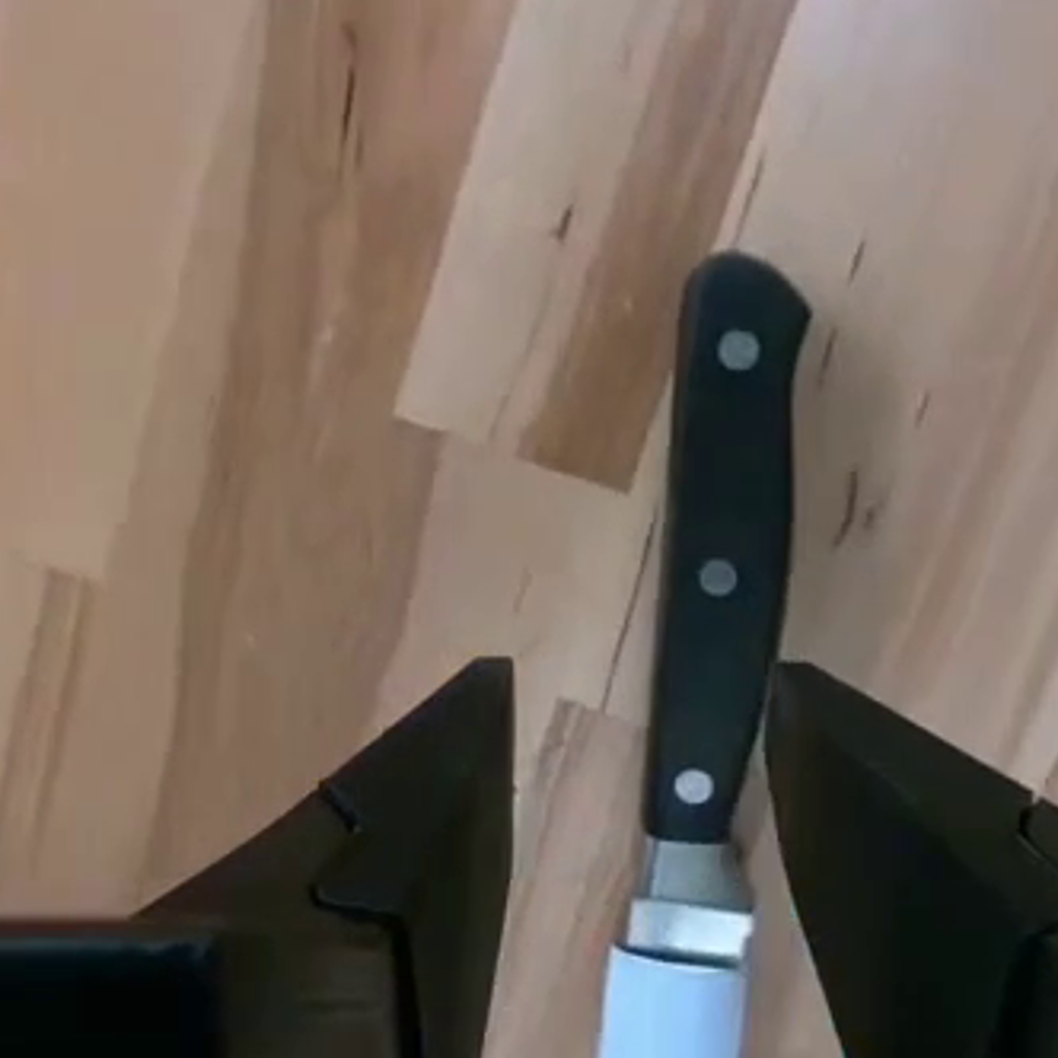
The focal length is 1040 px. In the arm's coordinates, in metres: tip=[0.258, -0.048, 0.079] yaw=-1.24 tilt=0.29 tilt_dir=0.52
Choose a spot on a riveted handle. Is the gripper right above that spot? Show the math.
Riveted handle: at (712, 568)
Where the gripper would land: (625, 622)
Gap right in the picture: about 0.015 m
Gap up in the picture: about 0.012 m
Picture right, in the arm's axes = (cos(yaw), sin(yaw)) = (cos(-1.24), sin(-1.24)) = (0.325, -0.946)
Picture up, in the arm's axes = (-sin(yaw), cos(yaw)) = (0.946, 0.325)
Move = gap right * picture right + gap up * picture up = 0.015 * (0.325, -0.946) + 0.012 * (0.946, 0.325) = (0.016, -0.010) m
Target = tip + move = (0.258, -0.048) + (0.016, -0.010) = (0.274, -0.058) m
Length of the move = sqrt(0.016^2 + (-0.010)^2) = 0.019 m
Lined up (within 0.02 m)? 0.019 < 0.02, so yes
